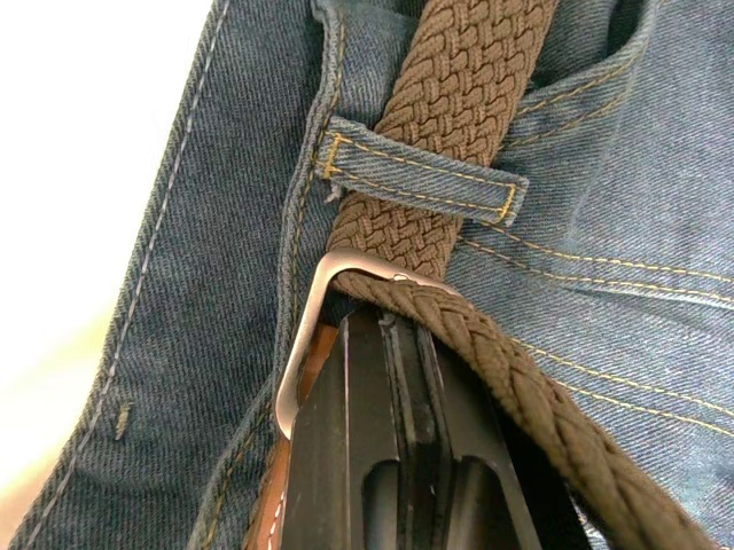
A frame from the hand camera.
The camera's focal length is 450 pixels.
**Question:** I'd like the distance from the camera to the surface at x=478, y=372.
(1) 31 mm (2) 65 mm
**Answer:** (2) 65 mm

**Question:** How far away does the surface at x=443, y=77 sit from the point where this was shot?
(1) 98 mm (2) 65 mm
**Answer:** (1) 98 mm

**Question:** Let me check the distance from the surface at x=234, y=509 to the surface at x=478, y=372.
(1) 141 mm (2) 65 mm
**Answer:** (2) 65 mm

